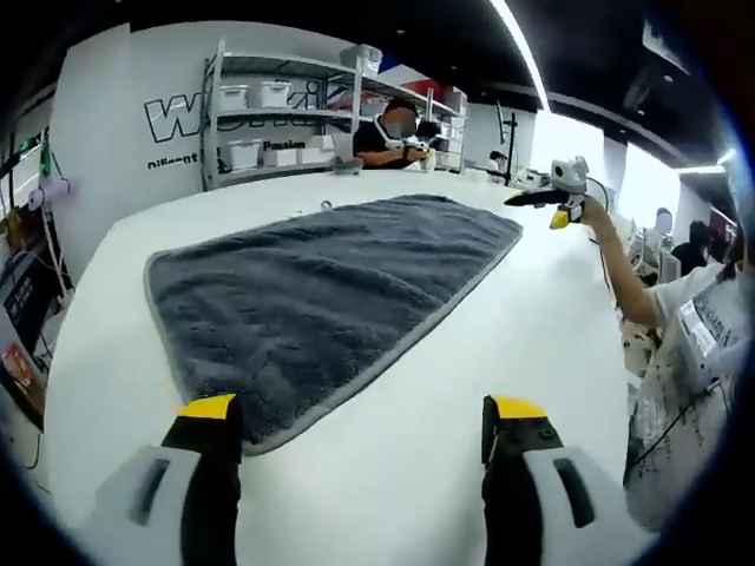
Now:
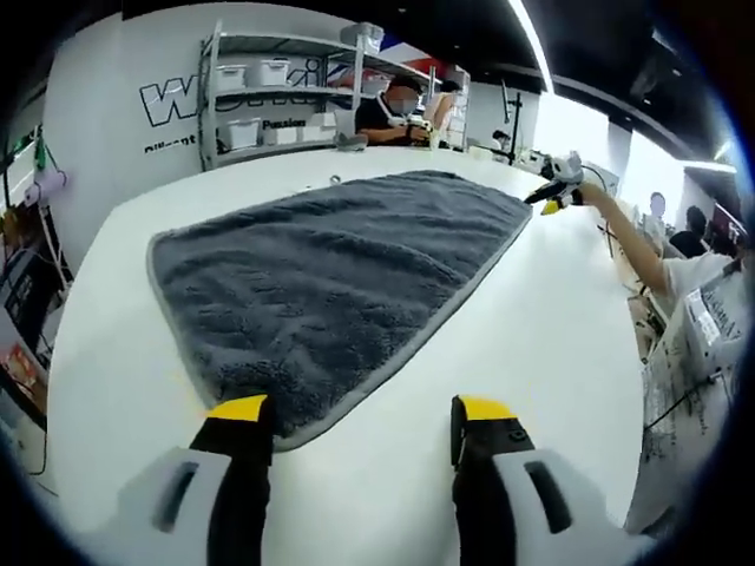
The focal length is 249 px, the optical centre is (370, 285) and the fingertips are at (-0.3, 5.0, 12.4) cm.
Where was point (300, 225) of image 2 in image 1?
[286, 251]
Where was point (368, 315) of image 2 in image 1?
[338, 337]
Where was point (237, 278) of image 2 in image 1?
[224, 299]
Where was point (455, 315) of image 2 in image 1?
[427, 337]
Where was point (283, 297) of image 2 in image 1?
[263, 318]
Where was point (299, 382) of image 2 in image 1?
[270, 393]
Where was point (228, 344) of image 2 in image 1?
[211, 359]
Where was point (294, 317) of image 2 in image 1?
[271, 337]
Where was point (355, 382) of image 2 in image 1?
[320, 397]
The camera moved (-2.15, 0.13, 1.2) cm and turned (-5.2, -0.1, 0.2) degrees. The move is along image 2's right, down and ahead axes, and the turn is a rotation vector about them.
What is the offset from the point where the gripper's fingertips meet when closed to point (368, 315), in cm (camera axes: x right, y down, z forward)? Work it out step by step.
In image 1: (338, 337)
Lens distortion: small
Without the rotation = (338, 337) rotated by (5.2, 0.1, -0.2) degrees = (339, 314)
Parallax in x = 339 − 368 = -29 px
Pixels from centre = 339 − 370 = -31 px
Depth = (focal length × move right − pixels from centre × move ahead) / parallax = (249 × (-2.15) − (-31) × 1.2) / (-29) = (-535.35 − (-37.2)) / (-29) = -498.15 / (-29) = 17.2 cm
Right of the camera = (x − centre x) × depth / focal length = (368 − 370) × 17.2 / 249 = -0.1 cm
Down from the camera = (y − centre y) × depth / focal length = (315 − 285) × 17.2 / 249 = 2.1 cm
From the fingertips = (right, down, depth) − fingertips = (-0.1, 2.1, 17.2) − (-0.3, 5.0, 12.4) = (0.2, -2.9, 4.8) cm
If I closed now, would that point be between the fingertips? no
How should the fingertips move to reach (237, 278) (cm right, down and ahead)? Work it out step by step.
In image 1: (224, 299)
Lens distortion: too large to triangulate
Estimated depth ≈ 19.3 cm
Right of the camera ≈ -11.4 cm
Down from the camera ≈ -0.5 cm
From the fingertips = (right, down, depth) − fingertips = (-11.4, -0.5, 19.3) − (-0.3, 5.0, 12.4) = (-11.1, -5.5, 6.9) cm
If I closed now, would that point be between the fingertips? no
